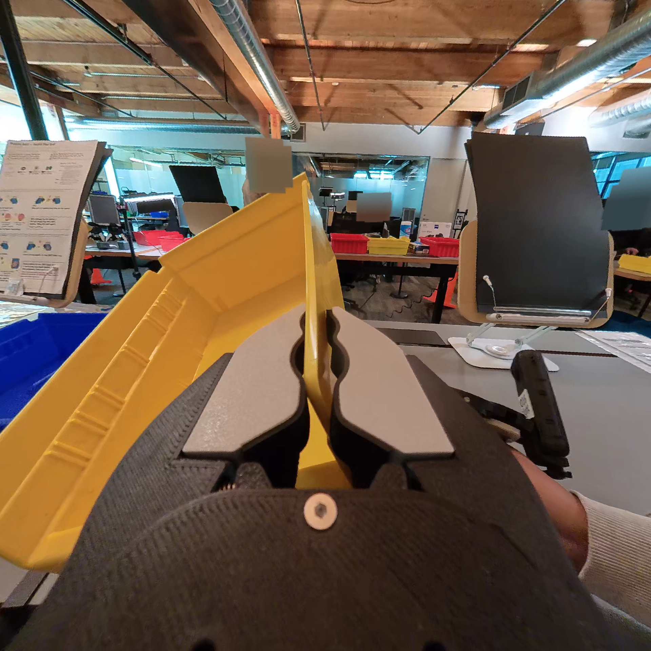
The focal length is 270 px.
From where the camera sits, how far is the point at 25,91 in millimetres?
911

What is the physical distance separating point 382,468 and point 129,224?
2357 millimetres

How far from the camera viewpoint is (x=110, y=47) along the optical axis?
4.341m

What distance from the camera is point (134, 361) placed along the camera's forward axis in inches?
9.62

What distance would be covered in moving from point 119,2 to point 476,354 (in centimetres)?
553.8

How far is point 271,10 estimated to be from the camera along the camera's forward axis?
10.903 ft

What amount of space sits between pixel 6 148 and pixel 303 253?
1054mm

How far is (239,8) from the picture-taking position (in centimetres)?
246.3

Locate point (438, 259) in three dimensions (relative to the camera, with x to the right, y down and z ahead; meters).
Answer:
(0.776, -0.455, 1.875)

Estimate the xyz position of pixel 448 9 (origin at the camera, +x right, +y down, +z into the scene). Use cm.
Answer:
(147.3, -377.8, 326.3)

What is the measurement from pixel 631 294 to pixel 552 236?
3.368 m

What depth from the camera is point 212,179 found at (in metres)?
1.701

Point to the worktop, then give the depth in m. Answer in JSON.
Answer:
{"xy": [595, 398], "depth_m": 0.570}

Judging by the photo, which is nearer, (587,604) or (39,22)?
(587,604)

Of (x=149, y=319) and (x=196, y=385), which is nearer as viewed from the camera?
(x=196, y=385)

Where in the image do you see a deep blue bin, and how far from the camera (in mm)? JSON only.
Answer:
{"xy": [31, 356], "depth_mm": 556}

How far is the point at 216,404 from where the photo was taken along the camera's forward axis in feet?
0.248

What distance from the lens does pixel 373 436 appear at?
67 millimetres

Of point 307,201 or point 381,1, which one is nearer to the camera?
point 307,201
